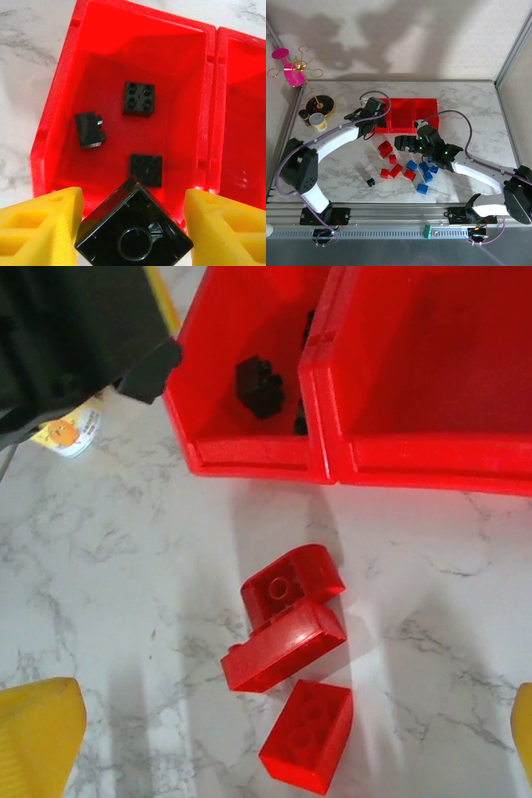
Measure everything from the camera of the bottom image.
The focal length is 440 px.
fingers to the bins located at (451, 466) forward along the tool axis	0.135 m
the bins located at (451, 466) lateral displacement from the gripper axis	0.073 m right
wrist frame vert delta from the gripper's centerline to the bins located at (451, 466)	0.015 m up
